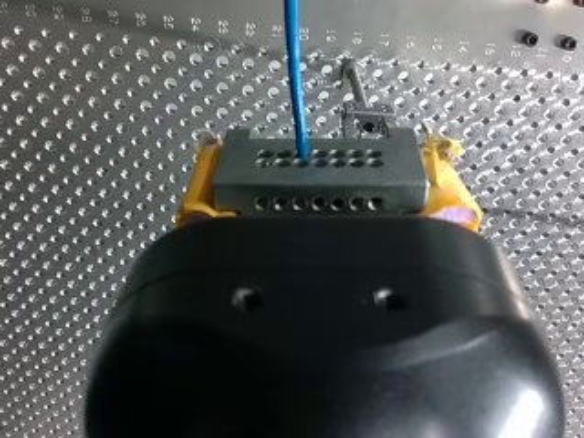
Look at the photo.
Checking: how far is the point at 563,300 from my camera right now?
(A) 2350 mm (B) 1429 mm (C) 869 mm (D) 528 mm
(D) 528 mm

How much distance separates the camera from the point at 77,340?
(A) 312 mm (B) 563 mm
(B) 563 mm

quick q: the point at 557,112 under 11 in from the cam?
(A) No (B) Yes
(A) No

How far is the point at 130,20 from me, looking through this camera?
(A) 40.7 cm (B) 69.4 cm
(A) 40.7 cm

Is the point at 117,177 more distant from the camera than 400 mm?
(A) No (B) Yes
(B) Yes

